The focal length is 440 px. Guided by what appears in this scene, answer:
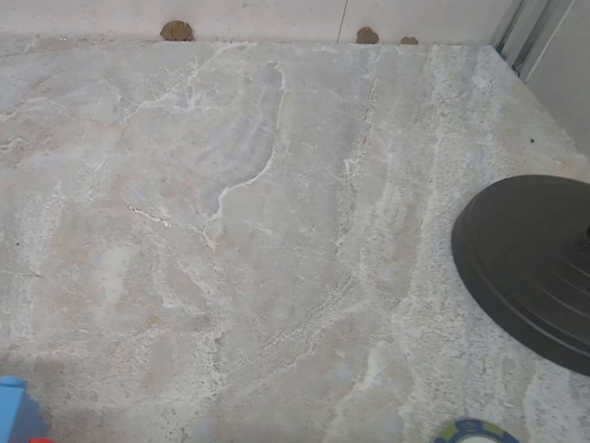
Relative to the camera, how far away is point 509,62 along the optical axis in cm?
45.4

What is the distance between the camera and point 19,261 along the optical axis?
19.6 centimetres

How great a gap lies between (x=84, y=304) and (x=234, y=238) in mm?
82

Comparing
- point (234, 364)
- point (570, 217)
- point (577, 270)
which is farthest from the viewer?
point (570, 217)

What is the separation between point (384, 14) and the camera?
17.13 inches

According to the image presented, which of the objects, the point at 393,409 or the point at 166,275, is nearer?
the point at 393,409

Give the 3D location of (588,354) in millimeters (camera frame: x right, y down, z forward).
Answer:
(121, 54, 210)

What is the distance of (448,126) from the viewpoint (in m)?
0.34

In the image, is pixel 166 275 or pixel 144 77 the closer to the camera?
pixel 166 275

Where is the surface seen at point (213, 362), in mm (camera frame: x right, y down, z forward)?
(-36, 57, 181)

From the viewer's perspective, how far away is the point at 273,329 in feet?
0.65

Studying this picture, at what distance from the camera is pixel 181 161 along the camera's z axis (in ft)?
0.87

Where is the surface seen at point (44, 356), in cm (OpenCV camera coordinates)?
(-10.7, 5.3, 16.6)

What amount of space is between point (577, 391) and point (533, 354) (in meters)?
0.02

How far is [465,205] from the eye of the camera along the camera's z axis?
281mm

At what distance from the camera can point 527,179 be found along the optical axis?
28.1 centimetres

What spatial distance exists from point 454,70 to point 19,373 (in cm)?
36.7

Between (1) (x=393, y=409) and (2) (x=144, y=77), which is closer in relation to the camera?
(1) (x=393, y=409)

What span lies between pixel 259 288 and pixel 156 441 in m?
0.08

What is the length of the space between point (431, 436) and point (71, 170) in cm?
22.3

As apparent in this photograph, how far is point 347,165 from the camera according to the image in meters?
0.29

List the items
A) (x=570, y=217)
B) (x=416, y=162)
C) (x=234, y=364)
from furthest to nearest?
(x=416, y=162) → (x=570, y=217) → (x=234, y=364)

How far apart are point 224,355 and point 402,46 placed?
313 mm
